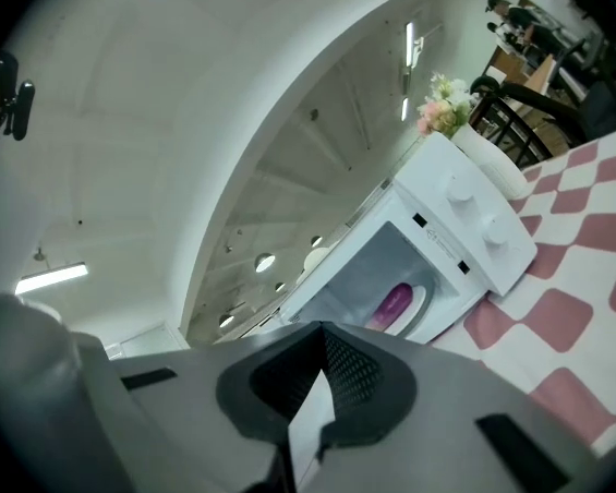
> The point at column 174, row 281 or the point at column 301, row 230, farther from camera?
the point at column 301, row 230
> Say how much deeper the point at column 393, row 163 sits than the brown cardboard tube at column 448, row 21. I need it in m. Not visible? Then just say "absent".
absent
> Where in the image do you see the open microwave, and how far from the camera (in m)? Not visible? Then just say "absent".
column 455, row 224, 0.17 m
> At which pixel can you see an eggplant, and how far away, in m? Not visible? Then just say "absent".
column 391, row 304, 0.30 m
